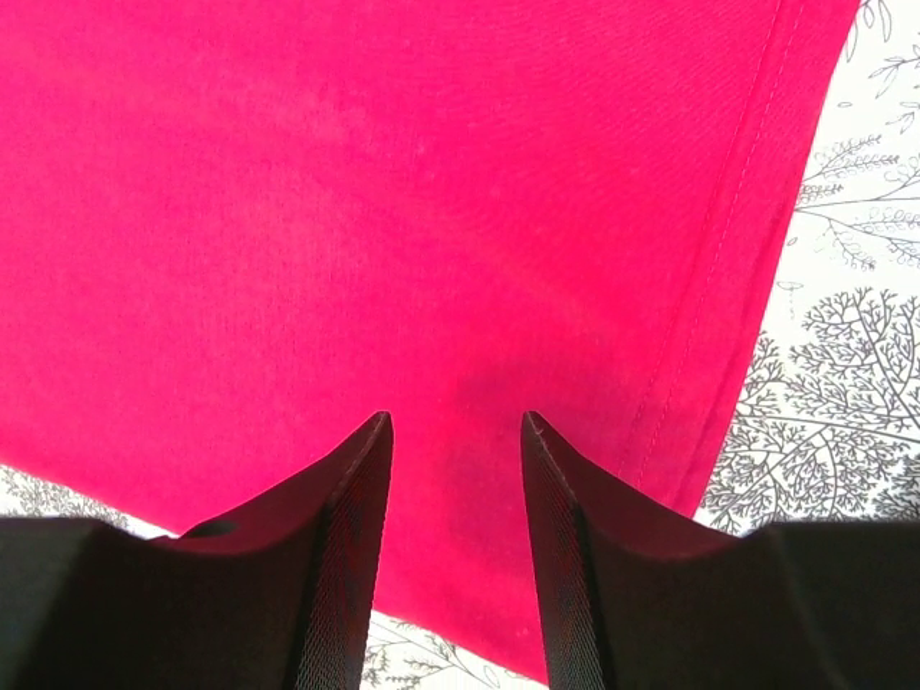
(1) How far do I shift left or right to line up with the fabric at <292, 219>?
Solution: 5.7 centimeters left
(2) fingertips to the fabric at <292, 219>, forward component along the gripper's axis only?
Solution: 7.8 centimeters
